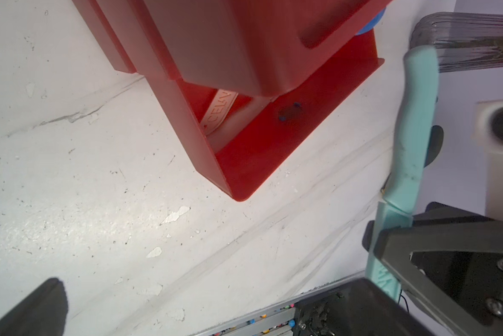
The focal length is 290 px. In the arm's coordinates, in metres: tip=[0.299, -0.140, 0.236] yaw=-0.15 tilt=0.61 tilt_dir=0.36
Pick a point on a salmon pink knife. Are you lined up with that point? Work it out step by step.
Salmon pink knife: pixel (218, 108)
Going straight down, the gripper lands at: (93, 151)
Offset right in the picture ≈ 0.092 m
Offset up in the picture ≈ 0.040 m
Picture right, in the arm's axes = (cos(yaw), sin(yaw)) = (cos(-0.15), sin(-0.15)) = (0.989, -0.149)
Picture up, in the arm's axes = (-sin(yaw), cos(yaw)) = (0.149, 0.989)
Move = offset right × picture right + offset up × picture up = 0.092 × (0.989, -0.149) + 0.040 × (0.149, 0.989) = (0.097, 0.026) m
New position = tip + move = (0.299, -0.140) + (0.097, 0.026) = (0.396, -0.114) m
Distance to move = √(0.097² + 0.026²) = 0.100 m
Lined up (within 0.02 m)? 0.100 ≥ 0.02, so no
